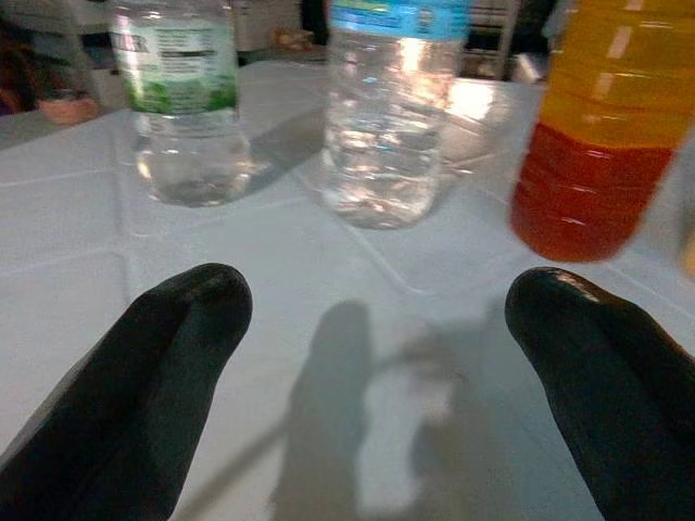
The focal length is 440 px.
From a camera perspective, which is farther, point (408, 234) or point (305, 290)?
point (408, 234)

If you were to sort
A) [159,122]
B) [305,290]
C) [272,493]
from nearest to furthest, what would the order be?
1. [272,493]
2. [305,290]
3. [159,122]

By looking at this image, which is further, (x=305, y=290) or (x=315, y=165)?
(x=315, y=165)

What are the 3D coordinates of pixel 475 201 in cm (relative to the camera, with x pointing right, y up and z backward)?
(7.6, 3.6, -27.0)

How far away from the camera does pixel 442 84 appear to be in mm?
203

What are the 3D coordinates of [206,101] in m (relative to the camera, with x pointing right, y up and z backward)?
(-0.072, 0.079, -0.219)

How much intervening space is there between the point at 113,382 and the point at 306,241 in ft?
0.537

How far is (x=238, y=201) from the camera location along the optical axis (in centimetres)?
25.5

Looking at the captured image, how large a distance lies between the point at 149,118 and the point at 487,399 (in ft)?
0.650

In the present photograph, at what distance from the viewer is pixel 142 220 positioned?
0.230 m

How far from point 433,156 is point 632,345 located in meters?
0.172

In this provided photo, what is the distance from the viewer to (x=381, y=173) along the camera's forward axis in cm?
22.0

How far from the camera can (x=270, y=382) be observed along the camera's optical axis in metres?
0.144

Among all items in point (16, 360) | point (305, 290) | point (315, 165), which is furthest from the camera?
point (315, 165)

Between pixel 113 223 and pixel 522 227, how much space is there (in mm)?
212

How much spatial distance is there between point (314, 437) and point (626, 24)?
0.185m

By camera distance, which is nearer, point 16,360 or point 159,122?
point 16,360

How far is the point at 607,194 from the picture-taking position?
0.644 ft

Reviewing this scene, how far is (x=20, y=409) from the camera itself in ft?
0.424

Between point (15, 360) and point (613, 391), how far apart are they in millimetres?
170

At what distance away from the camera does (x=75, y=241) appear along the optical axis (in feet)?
0.686

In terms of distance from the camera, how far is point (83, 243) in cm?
20.8

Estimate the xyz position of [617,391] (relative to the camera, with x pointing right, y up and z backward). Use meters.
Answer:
(0.041, -0.020, -0.067)
